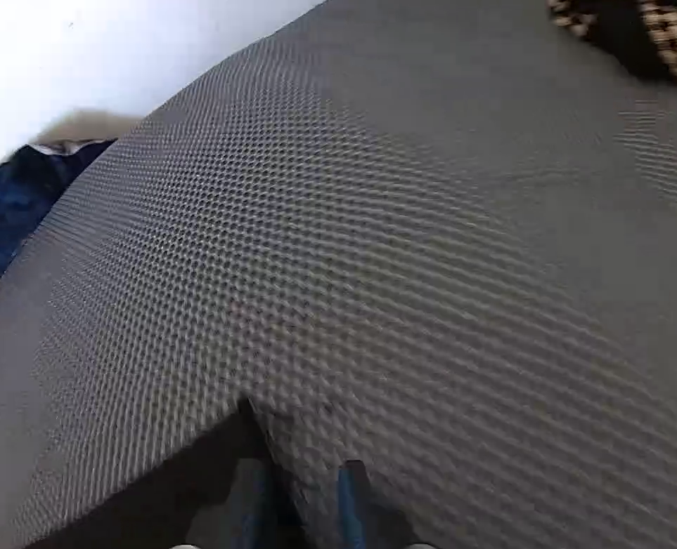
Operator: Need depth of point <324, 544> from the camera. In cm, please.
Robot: 11.4
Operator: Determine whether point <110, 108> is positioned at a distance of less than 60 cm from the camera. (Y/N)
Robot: Y
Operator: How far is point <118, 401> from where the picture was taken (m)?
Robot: 0.183
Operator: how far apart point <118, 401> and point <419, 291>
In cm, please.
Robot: 14.7
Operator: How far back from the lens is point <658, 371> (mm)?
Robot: 106
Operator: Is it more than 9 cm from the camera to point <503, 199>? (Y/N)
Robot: Y
